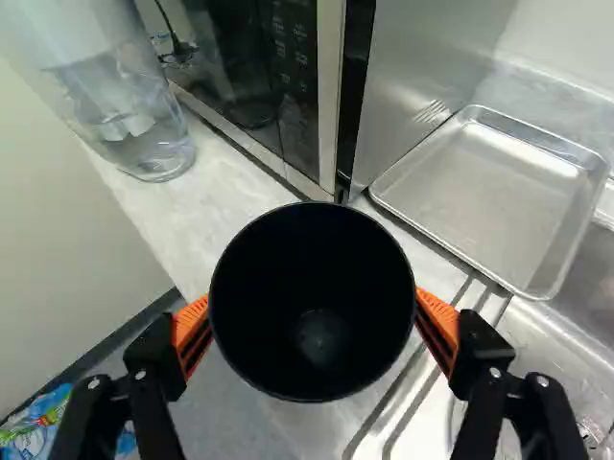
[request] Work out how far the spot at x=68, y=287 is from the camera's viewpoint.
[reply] 778 millimetres
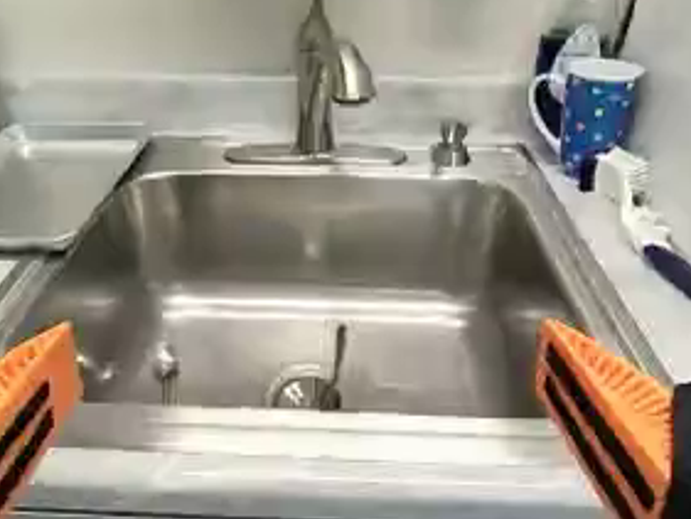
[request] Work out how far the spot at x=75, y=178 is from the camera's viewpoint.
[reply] 719 millimetres
